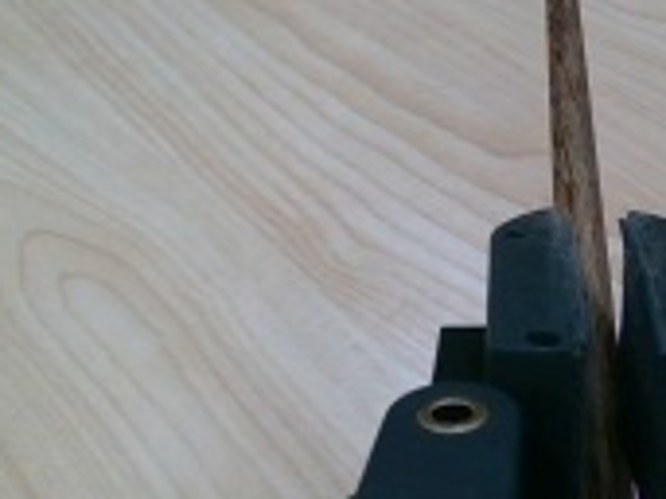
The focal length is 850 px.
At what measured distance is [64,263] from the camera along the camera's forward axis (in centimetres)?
24.6

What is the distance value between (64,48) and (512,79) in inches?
6.16

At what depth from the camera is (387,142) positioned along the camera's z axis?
0.877 ft

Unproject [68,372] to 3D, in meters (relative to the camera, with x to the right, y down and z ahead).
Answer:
(-0.061, 0.029, 0.220)

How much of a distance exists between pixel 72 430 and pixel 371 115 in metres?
0.130

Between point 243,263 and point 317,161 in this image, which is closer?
point 243,263

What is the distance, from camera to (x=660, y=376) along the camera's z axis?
76mm

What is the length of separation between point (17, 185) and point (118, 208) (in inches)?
1.31

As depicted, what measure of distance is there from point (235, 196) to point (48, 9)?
5.28 inches

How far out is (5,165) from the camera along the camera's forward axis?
0.278 metres

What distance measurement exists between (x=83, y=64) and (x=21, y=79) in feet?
0.065

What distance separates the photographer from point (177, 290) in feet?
0.769

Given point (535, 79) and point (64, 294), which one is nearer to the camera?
point (64, 294)

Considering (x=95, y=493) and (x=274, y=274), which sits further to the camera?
(x=274, y=274)

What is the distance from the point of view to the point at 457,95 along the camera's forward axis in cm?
28.1

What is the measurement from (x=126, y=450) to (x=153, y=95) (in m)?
0.134

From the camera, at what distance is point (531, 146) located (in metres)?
0.259

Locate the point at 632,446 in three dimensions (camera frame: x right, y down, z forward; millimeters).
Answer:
(31, 21, 84)

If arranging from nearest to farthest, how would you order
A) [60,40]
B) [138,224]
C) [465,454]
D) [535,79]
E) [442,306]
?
1. [465,454]
2. [442,306]
3. [138,224]
4. [535,79]
5. [60,40]

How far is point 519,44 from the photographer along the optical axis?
29.8 centimetres

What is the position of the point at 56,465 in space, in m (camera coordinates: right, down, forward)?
(-0.059, 0.048, 0.203)

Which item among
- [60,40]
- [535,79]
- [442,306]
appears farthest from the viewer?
[60,40]

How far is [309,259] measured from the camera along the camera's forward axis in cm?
23.7
